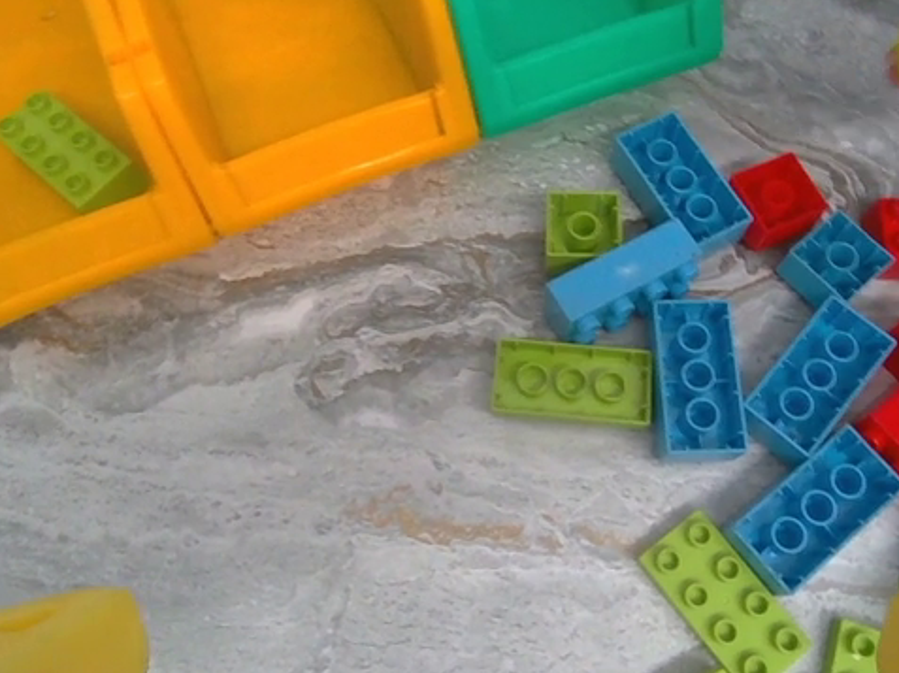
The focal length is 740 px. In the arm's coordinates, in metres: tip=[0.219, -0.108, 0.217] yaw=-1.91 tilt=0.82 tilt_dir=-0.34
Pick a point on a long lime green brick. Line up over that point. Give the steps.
Long lime green brick: pixel (756, 640)
Where the gripper would land: (512, 642)
Gap right in the picture ≈ 0.090 m
Gap up in the picture ≈ 0.000 m
Picture right, in the arm's axes = (cos(yaw), sin(yaw)) = (cos(-1.91), sin(-1.91)) = (-0.333, -0.943)
Picture up, in the arm's axes = (-sin(yaw), cos(yaw)) = (0.943, -0.333)
Move = gap right × picture right + gap up × picture up = 0.090 × (-0.333, -0.943) + 0.000 × (0.943, -0.333) = (-0.030, -0.085) m
New position = tip + move = (0.219, -0.108) + (-0.030, -0.085) = (0.189, -0.193) m
Distance to move = √((-0.030)² + (-0.085)²) = 0.090 m
Lined up before moving (within 0.02 m)? 0.090 ≥ 0.02, so no
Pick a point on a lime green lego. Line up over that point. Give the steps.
Lime green lego: pixel (85, 168)
Where the gripper would land: (512, 642)
Gap right in the picture ≈ -0.190 m
Gap up in the picture ≈ 0.195 m
Picture right, in the arm's axes = (cos(yaw), sin(yaw)) = (cos(-1.91), sin(-1.91)) = (-0.333, -0.943)
Picture up, in the arm's axes = (-sin(yaw), cos(yaw)) = (0.943, -0.333)
Move = gap right × picture right + gap up × picture up = -0.190 × (-0.333, -0.943) + 0.195 × (0.943, -0.333) = (0.247, 0.114) m
New position = tip + move = (0.219, -0.108) + (0.247, 0.114) = (0.466, 0.006) m
Distance to move = √(0.247² + 0.114²) = 0.272 m
Lined up before moving (within 0.02 m)? 0.272 ≥ 0.02, so no
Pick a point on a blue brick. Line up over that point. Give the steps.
Blue brick: pixel (822, 504)
Where the gripper would land: (512, 642)
Gap right in the picture ≈ 0.118 m
Gap up in the picture ≈ 0.048 m
Picture right, in the arm's axes = (cos(yaw), sin(yaw)) = (cos(-1.91), sin(-1.91)) = (-0.333, -0.943)
Picture up, in the arm's axes = (-sin(yaw), cos(yaw)) = (0.943, -0.333)
Move = gap right × picture right + gap up × picture up = 0.118 × (-0.333, -0.943) + 0.048 × (0.943, -0.333) = (0.006, -0.127) m
New position = tip + move = (0.219, -0.108) + (0.006, -0.127) = (0.225, -0.235) m
Distance to move = √(0.006² + (-0.127)²) = 0.127 m
Lined up before moving (within 0.02 m)? 0.127 ≥ 0.02, so no
